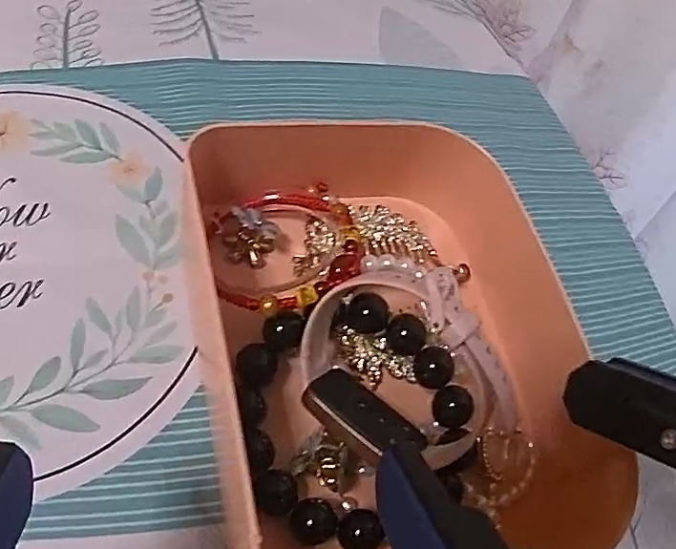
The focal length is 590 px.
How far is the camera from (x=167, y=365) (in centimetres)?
19.8

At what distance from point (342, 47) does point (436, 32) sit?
3.23 inches

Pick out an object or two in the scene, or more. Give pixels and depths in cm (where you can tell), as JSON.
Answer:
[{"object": "red cord bracelet", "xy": [278, 283]}, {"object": "pink tray", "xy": [537, 259], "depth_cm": 21.7}, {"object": "black bead bracelet", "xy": [270, 432]}]

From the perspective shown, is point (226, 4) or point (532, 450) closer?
point (532, 450)

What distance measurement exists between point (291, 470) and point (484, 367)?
6.9 centimetres

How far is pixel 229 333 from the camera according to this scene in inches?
7.94

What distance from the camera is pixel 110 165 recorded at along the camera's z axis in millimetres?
239

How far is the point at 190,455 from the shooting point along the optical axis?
0.18 meters

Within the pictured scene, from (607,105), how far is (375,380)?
1.322 feet

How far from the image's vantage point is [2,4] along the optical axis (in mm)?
287

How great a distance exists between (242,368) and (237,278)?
42 millimetres

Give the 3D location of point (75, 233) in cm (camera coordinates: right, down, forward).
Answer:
(-10.4, -1.7, 21.6)

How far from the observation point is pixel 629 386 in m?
0.14

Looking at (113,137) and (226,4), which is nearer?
(113,137)

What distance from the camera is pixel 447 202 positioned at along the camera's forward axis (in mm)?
264

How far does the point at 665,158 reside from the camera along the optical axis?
1.406 ft

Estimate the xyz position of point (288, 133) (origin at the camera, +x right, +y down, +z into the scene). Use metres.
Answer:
(-0.018, -0.054, 0.218)

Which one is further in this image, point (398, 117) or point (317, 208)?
point (398, 117)
